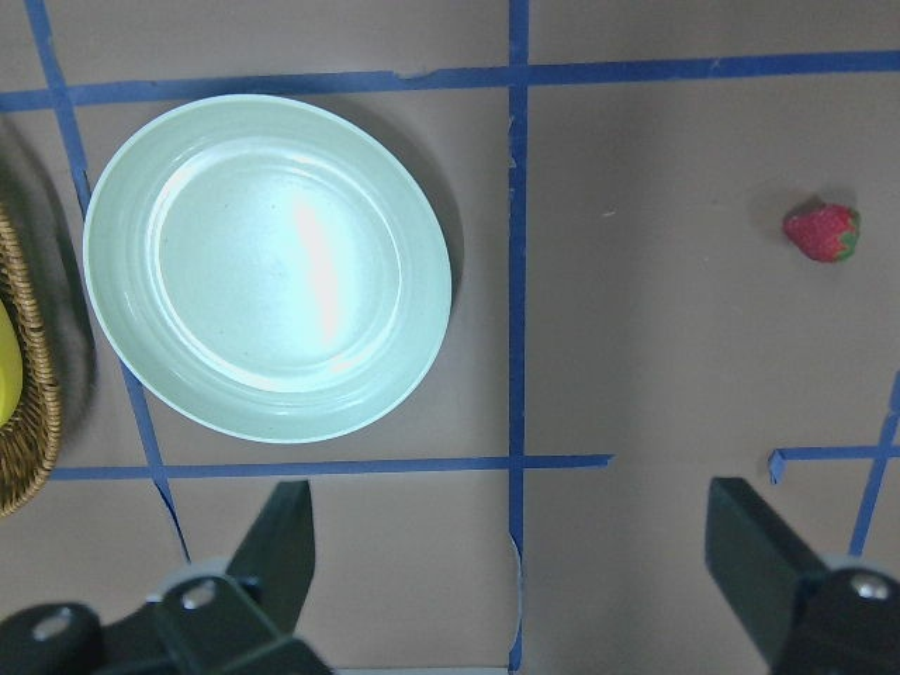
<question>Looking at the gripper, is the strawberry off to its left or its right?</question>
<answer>In this image, the strawberry sits on the gripper's right.</answer>
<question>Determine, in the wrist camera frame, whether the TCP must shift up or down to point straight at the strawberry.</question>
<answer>For the fingers to point right at the strawberry, the wrist-cam view says move up.</answer>
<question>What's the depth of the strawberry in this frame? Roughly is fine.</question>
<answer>The distance between the lens and the strawberry is 34 centimeters.</answer>
